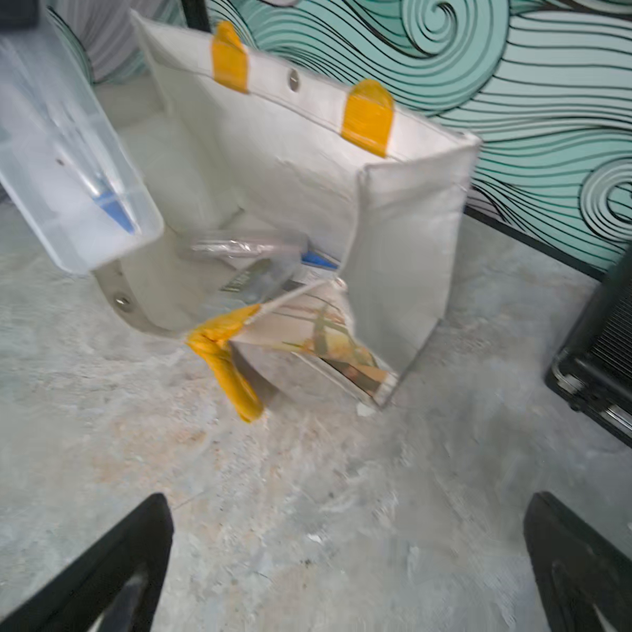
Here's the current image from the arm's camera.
Sharing only one half of the picture, left or right, which half would mostly leave out the yellow handle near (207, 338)?
[A] right
[B] left
-> A
Without any mirroring error, which side of the gripper does the yellow handle show up on in the camera image, right or left?
[A] right
[B] left
-> B
